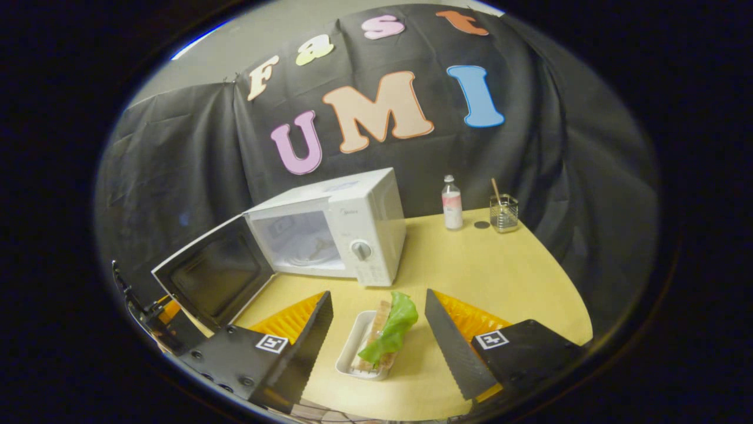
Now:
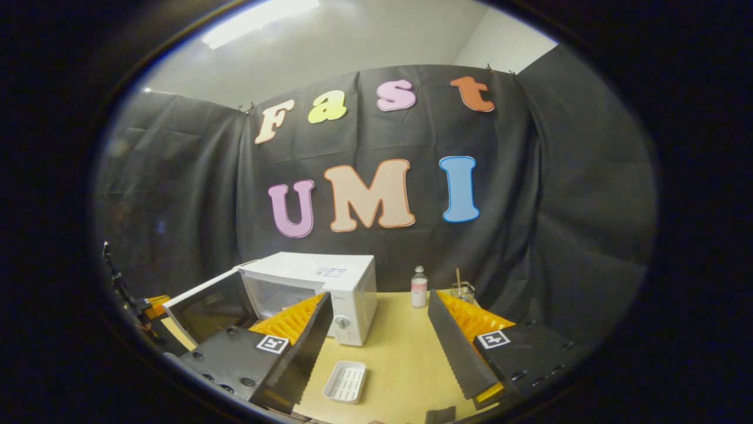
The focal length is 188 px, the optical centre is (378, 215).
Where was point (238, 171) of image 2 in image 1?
[237, 130]
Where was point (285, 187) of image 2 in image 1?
[286, 126]
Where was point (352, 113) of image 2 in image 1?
[340, 47]
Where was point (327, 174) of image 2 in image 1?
[326, 98]
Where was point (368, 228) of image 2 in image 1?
[382, 143]
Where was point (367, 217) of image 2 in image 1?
[379, 131]
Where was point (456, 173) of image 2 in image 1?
[468, 80]
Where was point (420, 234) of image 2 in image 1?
[442, 141]
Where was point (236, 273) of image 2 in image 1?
[240, 218]
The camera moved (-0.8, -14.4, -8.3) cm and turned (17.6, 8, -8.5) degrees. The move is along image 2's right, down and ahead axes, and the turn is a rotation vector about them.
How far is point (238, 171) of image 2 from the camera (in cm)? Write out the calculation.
In image 1: (237, 130)
Lens distortion: too large to triangulate
Estimated depth: about 92.1 cm
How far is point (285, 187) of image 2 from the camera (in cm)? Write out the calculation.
In image 1: (286, 126)
Lens distortion: too large to triangulate
Estimated depth: about 84.9 cm
